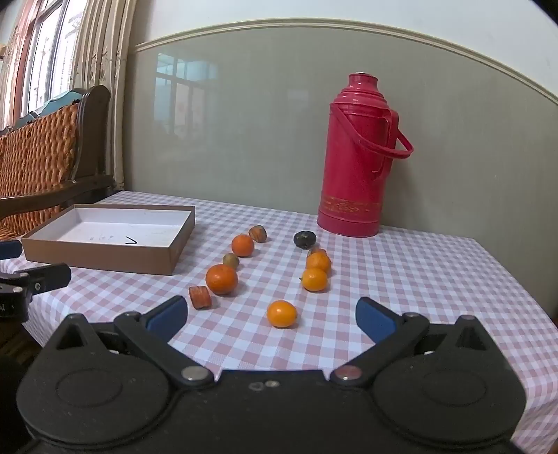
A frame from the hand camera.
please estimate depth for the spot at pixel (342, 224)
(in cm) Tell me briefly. About 55.2 centimeters.
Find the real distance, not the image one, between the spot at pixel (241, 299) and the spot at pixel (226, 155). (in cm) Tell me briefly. I get 51.8 centimeters.
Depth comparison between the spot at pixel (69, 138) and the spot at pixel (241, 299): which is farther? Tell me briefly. The spot at pixel (69, 138) lies farther out.
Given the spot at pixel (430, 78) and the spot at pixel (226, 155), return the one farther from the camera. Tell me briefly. The spot at pixel (226, 155).
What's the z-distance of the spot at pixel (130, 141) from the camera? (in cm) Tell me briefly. The depth is 78.9 centimeters.
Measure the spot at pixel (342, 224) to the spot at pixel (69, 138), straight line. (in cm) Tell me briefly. Just about 89.6 centimeters.
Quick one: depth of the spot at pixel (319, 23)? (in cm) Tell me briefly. Roughly 52.1 centimeters from the viewpoint.
